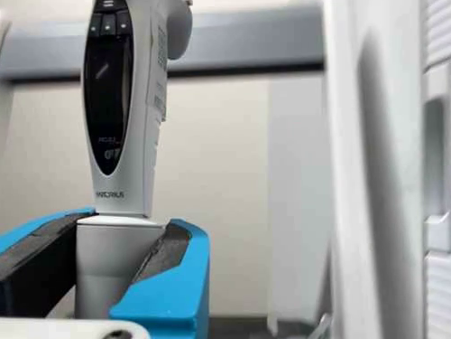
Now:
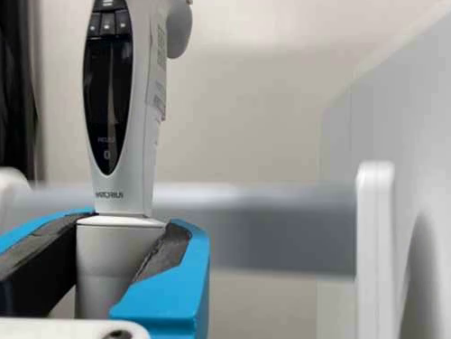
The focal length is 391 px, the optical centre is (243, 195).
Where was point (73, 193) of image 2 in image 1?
[75, 21]
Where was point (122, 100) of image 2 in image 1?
moved
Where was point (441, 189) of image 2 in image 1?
out of view
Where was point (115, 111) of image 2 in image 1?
moved
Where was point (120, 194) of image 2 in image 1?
moved
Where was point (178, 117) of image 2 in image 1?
hidden
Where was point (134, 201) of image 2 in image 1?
moved
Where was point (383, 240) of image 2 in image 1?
[346, 27]
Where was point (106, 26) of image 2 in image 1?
moved
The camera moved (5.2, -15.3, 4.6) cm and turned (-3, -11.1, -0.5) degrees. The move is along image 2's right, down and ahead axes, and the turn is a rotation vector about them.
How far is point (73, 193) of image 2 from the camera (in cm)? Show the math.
Match in image 1: (75, 21)
Lens distortion: small
Without the rotation = (75, 21) rotated by (3, 11.1, 0.5) degrees = (157, 6)
Disparity in y = 6 - 193 = -187 px
Pixels from centre = 6 - 195 = -189 px
Depth = (focal length * move down - pixels from centre * move ahead) / disparity = (391 * (-15.3) - (-189) * 4.6) / (-187) = (-5982.3 - (-869.4)) / (-187) = -5112.9 / (-187) = 27.3 cm
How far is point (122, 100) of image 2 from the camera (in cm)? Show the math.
Match in image 1: it moved, so can't triangulate
Depth ≈ 12.2 cm
